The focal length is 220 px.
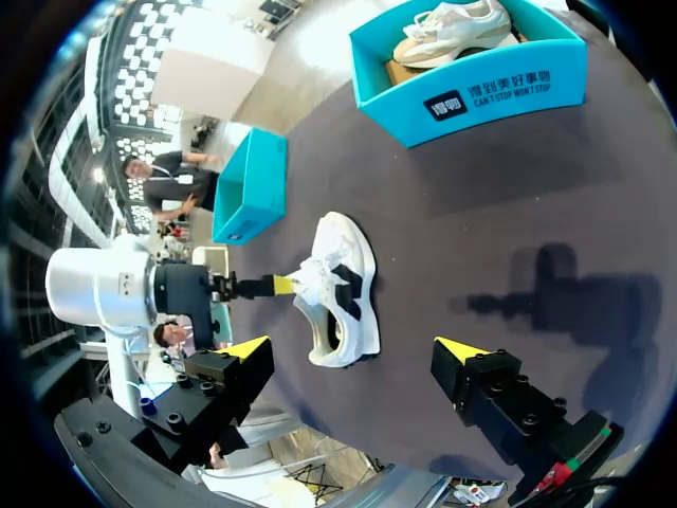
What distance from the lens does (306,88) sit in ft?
7.171

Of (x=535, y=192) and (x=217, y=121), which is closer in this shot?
(x=535, y=192)

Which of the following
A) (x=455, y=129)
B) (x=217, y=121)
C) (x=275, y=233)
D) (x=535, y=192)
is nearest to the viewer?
(x=535, y=192)

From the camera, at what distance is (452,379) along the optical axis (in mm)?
84

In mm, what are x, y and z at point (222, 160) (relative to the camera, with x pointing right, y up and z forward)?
(-3253, 2488, 4452)

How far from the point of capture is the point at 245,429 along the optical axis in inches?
46.22

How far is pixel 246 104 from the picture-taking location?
400.0cm

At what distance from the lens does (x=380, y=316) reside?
0.395 metres

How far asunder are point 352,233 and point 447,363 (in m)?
0.328

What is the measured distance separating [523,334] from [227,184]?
1.090 meters

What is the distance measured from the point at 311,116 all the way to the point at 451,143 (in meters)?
0.477

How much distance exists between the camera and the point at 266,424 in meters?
1.300

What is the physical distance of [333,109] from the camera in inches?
20.37

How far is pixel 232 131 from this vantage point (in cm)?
438.5

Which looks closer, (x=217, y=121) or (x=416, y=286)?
(x=416, y=286)

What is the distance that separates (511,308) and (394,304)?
0.648 ft

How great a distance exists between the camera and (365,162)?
0.435 metres

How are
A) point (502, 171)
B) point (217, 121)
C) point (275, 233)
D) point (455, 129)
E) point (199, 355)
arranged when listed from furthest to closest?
point (217, 121) → point (275, 233) → point (455, 129) → point (502, 171) → point (199, 355)

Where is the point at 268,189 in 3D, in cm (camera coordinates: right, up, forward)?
(-24.7, 20.4, 59.2)

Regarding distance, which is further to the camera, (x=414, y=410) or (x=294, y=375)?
(x=294, y=375)

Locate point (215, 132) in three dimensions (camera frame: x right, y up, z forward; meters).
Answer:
(-4.634, 4.278, 5.511)

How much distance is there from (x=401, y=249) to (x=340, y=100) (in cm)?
46.4

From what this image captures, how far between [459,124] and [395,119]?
0.109 m
